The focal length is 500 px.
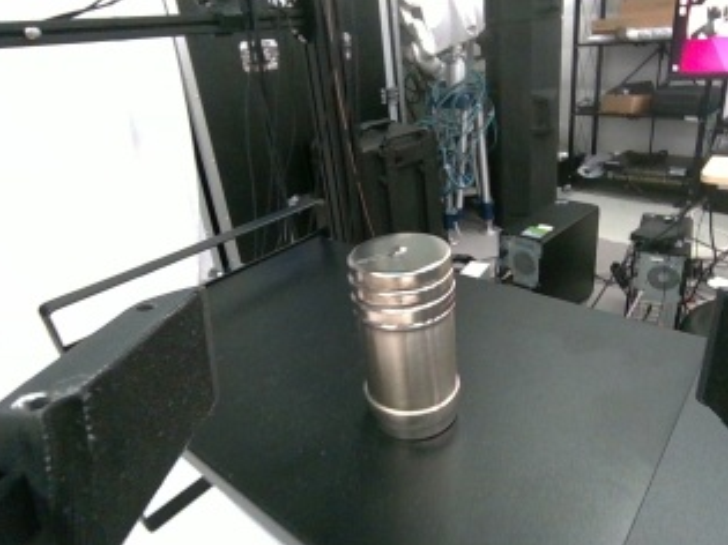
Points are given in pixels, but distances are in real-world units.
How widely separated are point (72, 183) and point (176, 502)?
1468 mm

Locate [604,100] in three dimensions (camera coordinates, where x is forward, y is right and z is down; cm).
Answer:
(263.6, 131.7, -94.4)

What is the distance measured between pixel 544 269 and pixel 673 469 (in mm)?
1433

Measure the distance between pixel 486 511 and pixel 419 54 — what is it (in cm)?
256.3

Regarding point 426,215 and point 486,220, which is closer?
point 426,215

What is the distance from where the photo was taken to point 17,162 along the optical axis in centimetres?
149.3

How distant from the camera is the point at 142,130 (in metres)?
1.662

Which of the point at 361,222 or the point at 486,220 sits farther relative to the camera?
the point at 486,220

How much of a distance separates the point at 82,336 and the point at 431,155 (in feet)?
4.684

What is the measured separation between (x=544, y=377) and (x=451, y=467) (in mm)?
71

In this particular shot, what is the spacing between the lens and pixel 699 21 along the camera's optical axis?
1200 millimetres

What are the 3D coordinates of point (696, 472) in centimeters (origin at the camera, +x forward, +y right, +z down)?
(17.6, 12.4, 7.5)

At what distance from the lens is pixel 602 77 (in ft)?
9.288

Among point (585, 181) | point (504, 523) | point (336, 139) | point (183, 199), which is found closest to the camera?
point (504, 523)

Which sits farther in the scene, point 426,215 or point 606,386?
point 426,215

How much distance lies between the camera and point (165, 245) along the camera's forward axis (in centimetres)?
178.3

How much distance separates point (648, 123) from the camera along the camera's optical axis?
8.963 ft

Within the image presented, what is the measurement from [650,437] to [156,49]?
180.9cm

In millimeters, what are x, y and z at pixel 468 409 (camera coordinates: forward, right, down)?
(224, 47, 62)

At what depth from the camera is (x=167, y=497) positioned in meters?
0.393

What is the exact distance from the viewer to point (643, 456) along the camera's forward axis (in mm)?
186

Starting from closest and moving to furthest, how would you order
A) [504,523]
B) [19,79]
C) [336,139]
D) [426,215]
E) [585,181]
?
[504,523] < [336,139] < [19,79] < [426,215] < [585,181]

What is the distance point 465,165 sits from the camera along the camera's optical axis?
230.0 cm
